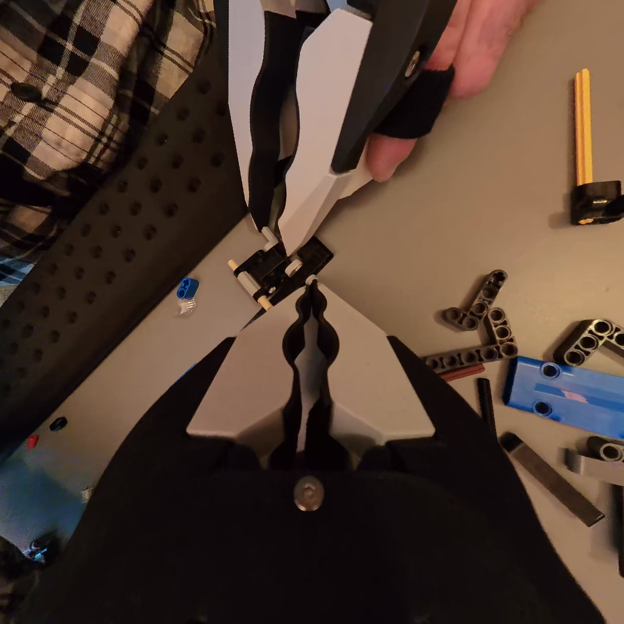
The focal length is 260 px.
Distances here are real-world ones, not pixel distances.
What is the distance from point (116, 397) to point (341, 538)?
0.219 m

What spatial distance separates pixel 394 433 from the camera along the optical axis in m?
0.064

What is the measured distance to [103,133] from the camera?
0.525 ft

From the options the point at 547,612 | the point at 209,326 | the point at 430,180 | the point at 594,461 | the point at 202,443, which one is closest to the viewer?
the point at 547,612

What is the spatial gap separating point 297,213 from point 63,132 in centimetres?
14.9

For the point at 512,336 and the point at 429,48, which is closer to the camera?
the point at 429,48

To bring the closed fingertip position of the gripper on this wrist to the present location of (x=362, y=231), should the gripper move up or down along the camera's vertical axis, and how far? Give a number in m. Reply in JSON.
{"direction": "up", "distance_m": 0.032}

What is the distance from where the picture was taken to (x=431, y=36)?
70mm

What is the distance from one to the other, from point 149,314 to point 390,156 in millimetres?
188

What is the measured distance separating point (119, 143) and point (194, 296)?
0.111 meters

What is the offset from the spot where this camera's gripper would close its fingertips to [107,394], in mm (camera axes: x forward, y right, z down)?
(49, -158, 78)

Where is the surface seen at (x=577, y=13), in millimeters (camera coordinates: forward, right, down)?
(125, 127, -143)

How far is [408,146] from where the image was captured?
10.6 cm

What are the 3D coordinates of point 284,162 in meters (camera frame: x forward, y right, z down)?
(0.158, -0.017, -0.090)

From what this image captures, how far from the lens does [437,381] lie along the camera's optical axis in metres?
0.078

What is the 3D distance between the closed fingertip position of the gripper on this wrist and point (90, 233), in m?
0.179

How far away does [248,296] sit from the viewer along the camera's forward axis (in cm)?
17.1

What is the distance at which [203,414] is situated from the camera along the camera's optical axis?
6.8 centimetres

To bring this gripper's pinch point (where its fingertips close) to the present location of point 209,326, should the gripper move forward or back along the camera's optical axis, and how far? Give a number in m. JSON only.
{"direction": "forward", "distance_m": 0.026}

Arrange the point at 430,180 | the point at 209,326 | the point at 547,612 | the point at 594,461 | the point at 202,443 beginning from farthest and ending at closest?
the point at 209,326 → the point at 430,180 → the point at 594,461 → the point at 202,443 → the point at 547,612

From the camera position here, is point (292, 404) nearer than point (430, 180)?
Yes

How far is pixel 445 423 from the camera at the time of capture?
0.217 feet

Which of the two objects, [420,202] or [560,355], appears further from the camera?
[420,202]

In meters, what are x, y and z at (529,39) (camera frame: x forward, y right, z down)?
(0.131, 0.109, -0.136)

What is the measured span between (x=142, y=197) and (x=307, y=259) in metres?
0.126

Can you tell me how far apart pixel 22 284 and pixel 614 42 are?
0.400 metres

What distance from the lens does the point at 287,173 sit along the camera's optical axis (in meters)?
0.115
